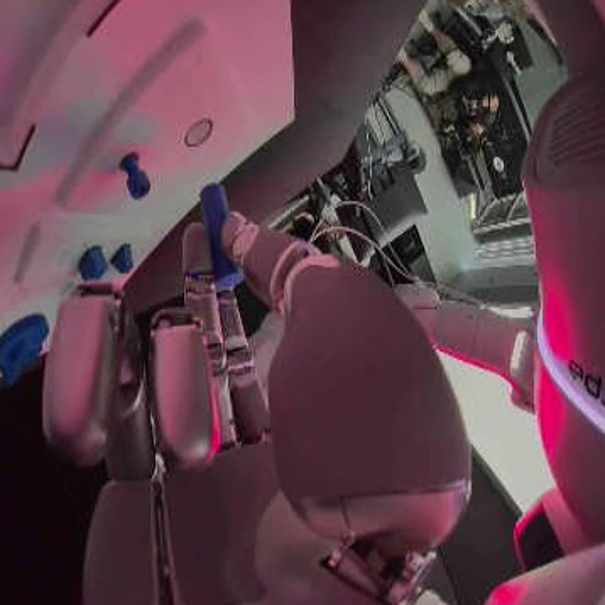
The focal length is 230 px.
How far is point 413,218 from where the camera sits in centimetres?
145.9

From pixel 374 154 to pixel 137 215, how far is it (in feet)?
5.152

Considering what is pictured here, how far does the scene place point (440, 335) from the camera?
39.9 cm

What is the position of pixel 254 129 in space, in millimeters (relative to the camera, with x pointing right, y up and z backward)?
(-42, 131, -187)

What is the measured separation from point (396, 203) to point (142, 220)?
162.4 cm

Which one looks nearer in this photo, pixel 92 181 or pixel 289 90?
pixel 92 181

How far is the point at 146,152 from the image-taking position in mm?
107

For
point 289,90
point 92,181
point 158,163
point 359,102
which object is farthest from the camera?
point 359,102

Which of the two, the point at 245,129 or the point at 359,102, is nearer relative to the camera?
the point at 245,129

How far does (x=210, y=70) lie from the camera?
0.096 m

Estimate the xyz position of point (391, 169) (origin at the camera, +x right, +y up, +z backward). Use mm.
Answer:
(637, 745, -1448)

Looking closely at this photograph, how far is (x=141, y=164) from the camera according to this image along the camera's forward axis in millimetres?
111

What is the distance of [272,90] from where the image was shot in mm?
154

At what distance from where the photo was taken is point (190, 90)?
97mm

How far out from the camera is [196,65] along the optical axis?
0.282ft

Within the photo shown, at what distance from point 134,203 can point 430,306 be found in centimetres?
47.8

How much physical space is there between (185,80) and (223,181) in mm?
158
